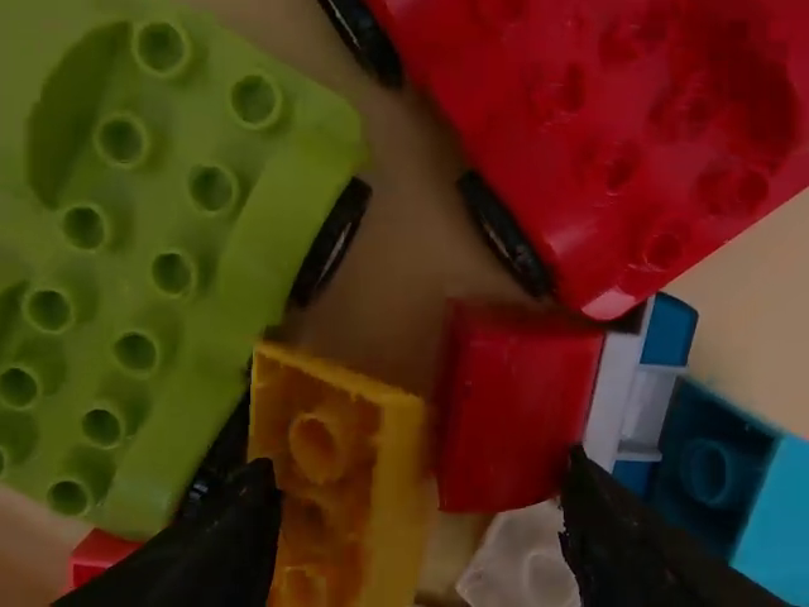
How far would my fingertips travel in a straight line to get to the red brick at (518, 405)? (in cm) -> Approximately 2.6 cm
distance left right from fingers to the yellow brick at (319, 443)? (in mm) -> Left 18 mm
